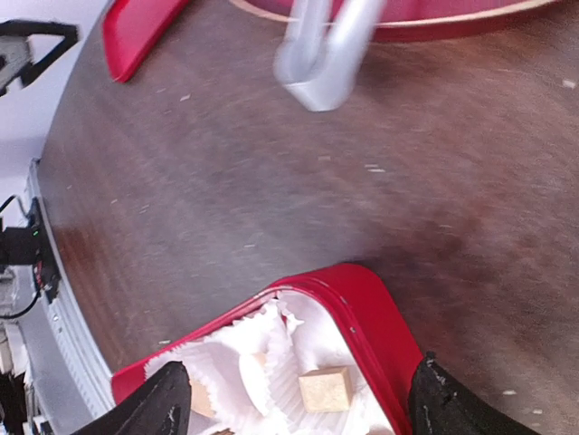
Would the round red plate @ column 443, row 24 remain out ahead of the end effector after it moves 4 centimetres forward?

yes

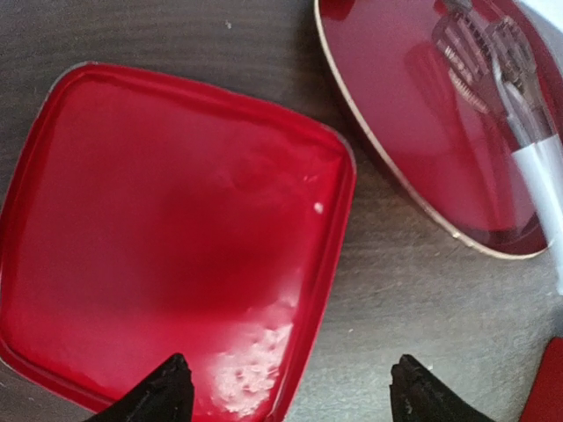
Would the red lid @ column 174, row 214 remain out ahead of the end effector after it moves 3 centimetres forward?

yes

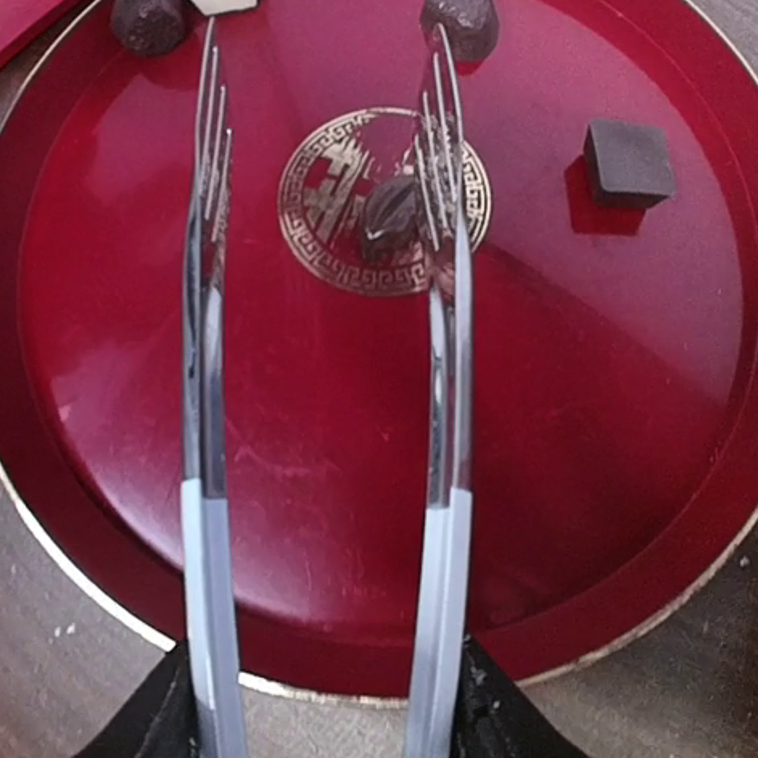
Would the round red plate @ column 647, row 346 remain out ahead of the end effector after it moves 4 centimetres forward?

yes

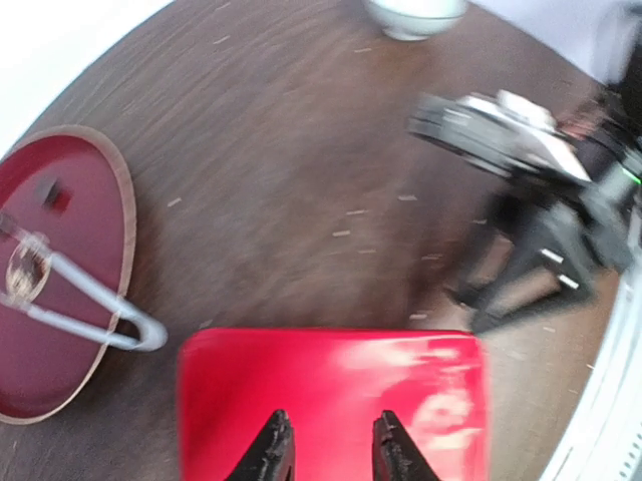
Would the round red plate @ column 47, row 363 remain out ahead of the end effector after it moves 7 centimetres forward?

yes

